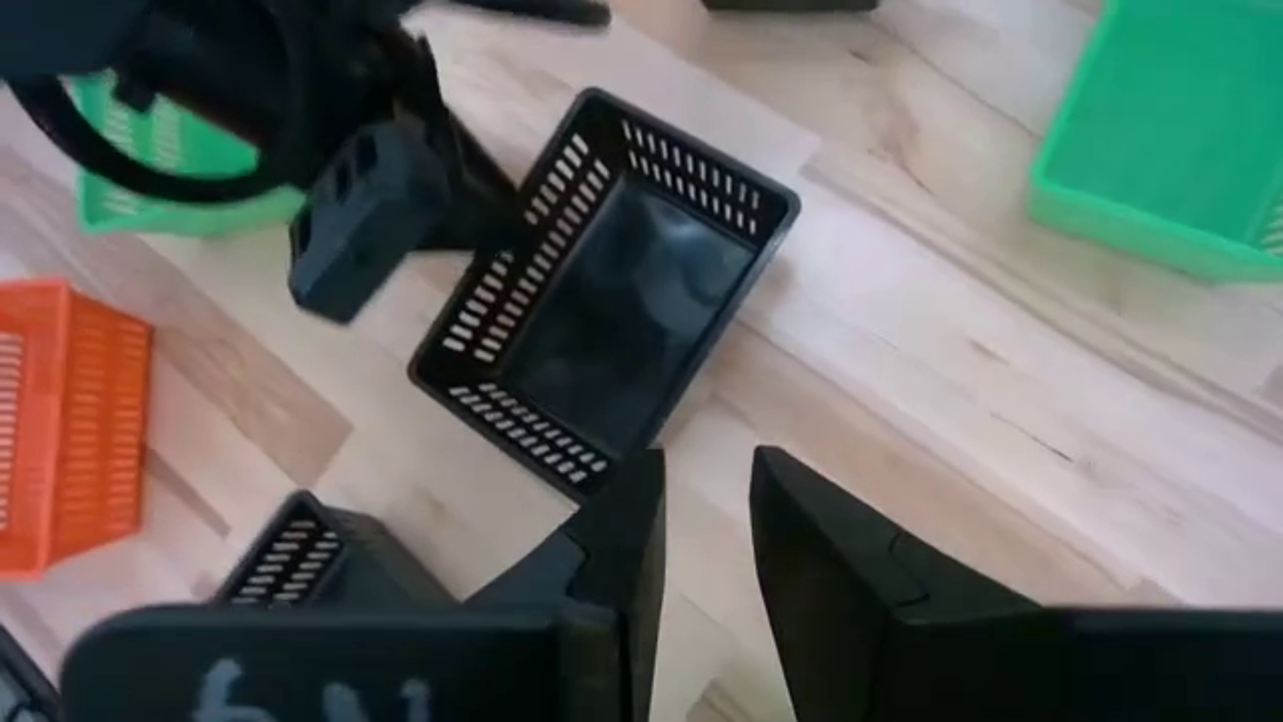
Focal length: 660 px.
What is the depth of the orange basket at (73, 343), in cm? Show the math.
Physical size ≈ 13.7 cm
Edges: (75, 293), (75, 552)
Size in pixels = 552 - 293 = 259 px
Depth = focal length · physical size / size in pixels = 660 · 13.7 / 259 = 34.9 cm
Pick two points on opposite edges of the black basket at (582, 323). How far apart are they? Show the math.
Physical size ≈ 15.6 cm
Edges: (502, 447), (697, 141)
Size in pixels = √((697 - 502)² + (447 - 141)²) = 363 px
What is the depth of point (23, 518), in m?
0.383
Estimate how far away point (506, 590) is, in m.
0.061
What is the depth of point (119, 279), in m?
0.407
